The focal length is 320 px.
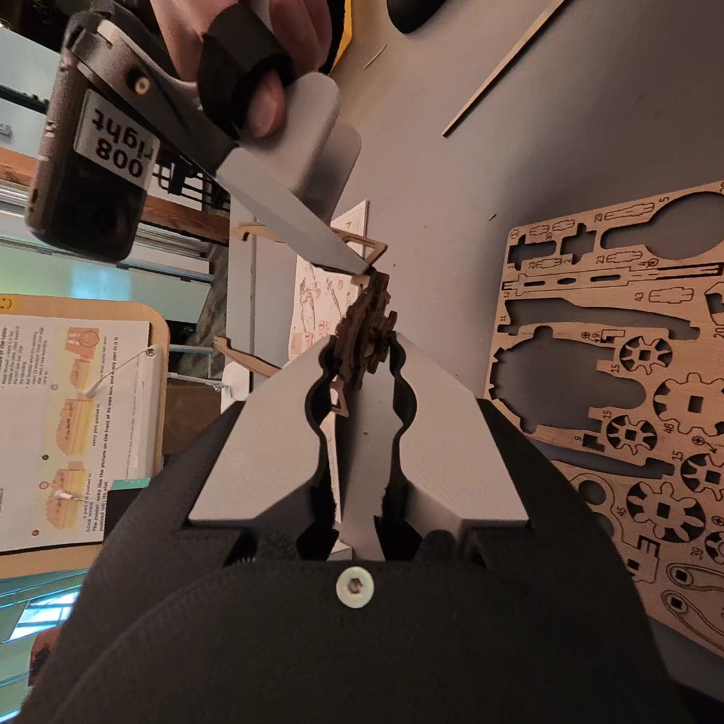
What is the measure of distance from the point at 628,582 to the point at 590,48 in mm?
228

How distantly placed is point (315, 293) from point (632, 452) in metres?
0.307

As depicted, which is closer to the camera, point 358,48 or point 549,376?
point 549,376

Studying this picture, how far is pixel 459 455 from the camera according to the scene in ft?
0.250

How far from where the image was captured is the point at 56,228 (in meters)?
0.163

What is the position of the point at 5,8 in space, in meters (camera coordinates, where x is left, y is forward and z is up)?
(4.829, 4.417, 4.785)

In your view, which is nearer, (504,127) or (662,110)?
(662,110)

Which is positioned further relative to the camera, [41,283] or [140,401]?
[41,283]

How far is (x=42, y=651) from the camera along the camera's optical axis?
129.54 inches

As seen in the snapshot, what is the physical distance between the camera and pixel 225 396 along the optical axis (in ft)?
1.999

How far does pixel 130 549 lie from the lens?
59mm

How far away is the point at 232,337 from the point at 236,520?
0.619 metres

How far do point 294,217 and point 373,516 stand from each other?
0.748ft

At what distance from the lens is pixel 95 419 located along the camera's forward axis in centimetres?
41.3

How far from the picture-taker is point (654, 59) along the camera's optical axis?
0.137 meters

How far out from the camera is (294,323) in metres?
0.400

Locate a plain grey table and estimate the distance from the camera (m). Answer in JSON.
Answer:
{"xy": [520, 129], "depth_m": 0.183}

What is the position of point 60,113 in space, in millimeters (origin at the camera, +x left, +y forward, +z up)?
(142, 152, 116)
